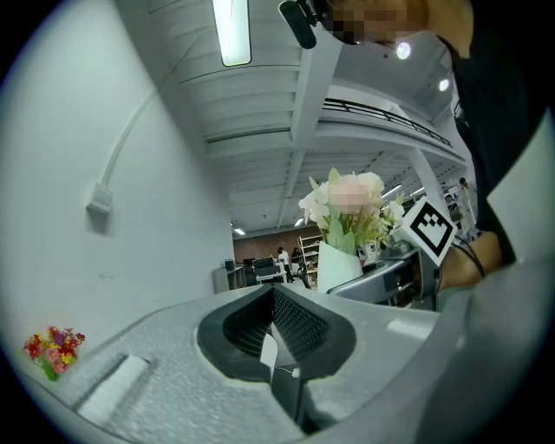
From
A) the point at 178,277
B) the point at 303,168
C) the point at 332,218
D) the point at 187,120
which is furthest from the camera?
the point at 303,168

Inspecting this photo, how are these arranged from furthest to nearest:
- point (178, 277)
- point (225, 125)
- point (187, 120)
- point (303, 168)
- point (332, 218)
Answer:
point (303, 168) → point (225, 125) → point (187, 120) → point (178, 277) → point (332, 218)

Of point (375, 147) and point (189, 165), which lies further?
point (375, 147)

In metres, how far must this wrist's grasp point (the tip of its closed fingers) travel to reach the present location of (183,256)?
1.026

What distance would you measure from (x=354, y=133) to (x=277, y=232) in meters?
3.222

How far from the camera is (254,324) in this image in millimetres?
75

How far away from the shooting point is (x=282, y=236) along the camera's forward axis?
4.080 metres

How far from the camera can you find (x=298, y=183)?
119.61 inches

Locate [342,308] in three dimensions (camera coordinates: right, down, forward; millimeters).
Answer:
(38, 51, 63)

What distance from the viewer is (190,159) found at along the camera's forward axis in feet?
3.606

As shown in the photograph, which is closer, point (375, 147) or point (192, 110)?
point (192, 110)

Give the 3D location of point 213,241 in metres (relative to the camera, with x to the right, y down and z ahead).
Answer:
(-0.728, 0.241, 1.428)

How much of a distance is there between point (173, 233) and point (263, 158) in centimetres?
183.8

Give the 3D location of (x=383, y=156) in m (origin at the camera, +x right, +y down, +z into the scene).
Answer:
(2.384, -1.434, 2.275)

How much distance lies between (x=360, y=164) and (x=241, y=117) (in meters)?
2.732

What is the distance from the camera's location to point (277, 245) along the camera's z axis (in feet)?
13.186

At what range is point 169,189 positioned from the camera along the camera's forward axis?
30.90 inches

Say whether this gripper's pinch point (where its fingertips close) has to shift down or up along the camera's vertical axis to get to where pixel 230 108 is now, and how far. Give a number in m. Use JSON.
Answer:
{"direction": "up", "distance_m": 1.334}

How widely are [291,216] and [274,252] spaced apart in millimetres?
1242

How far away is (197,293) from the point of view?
866mm

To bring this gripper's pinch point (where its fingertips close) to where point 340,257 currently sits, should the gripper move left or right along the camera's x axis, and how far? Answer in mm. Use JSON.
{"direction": "right", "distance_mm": 85}

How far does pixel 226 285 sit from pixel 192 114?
1.901 metres

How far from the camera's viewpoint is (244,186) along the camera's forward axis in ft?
9.091

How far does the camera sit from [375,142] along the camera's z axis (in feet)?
5.510

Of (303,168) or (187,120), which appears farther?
(303,168)

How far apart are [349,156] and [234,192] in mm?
2594

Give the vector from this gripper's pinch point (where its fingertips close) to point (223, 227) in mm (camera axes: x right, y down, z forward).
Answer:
(-778, 47, 1709)
